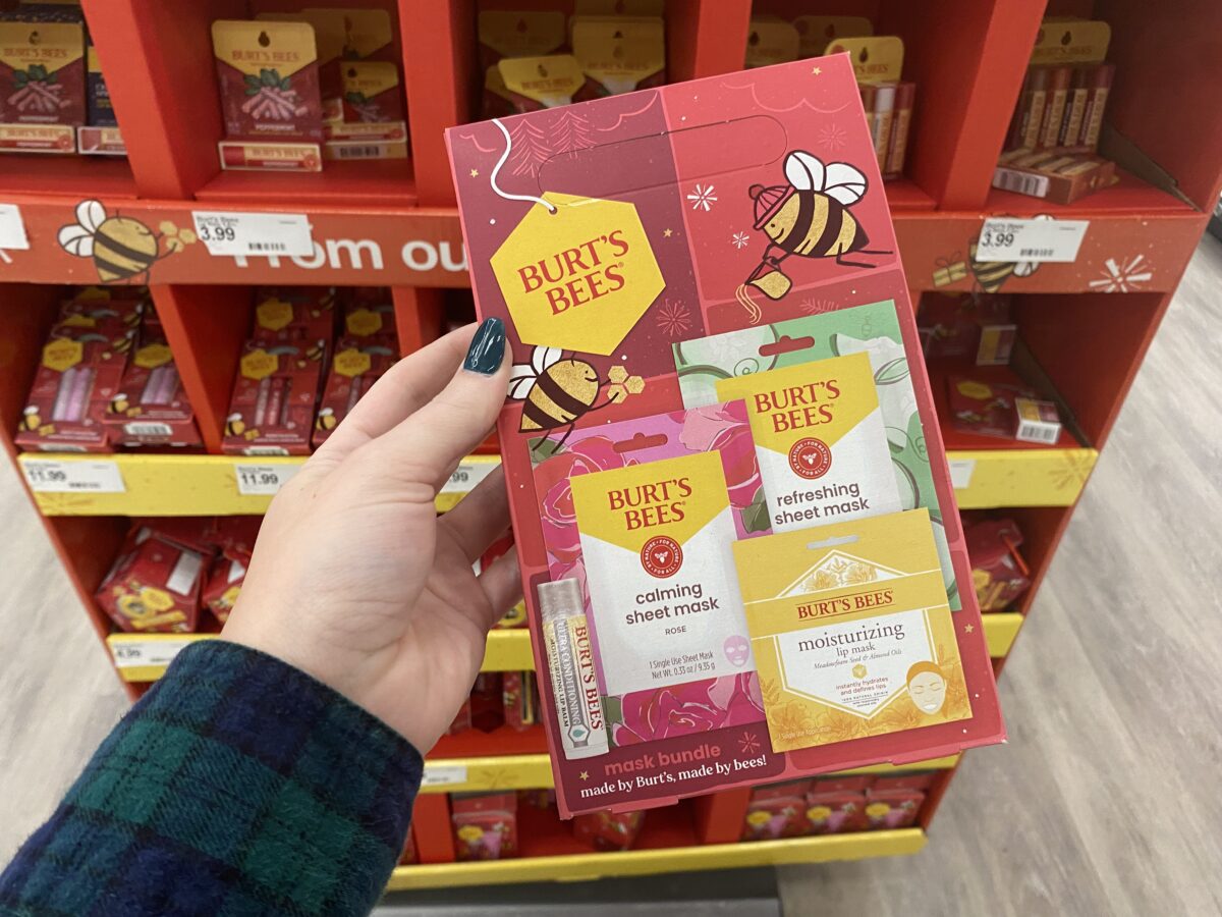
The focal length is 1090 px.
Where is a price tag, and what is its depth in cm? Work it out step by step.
Location: (255, 232)
Endpoints: (196, 228), (313, 237)
Span in pixels = sqrt((313 - 196)^2 + (237 - 228)^2) = 117 px
Physical span: about 7.3 cm
Depth = focal length * physical span / span in pixels = 1090 * 7.3 / 117 = 68.0 cm
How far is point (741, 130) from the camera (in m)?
0.56
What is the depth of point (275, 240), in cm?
67.8
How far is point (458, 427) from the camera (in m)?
0.56
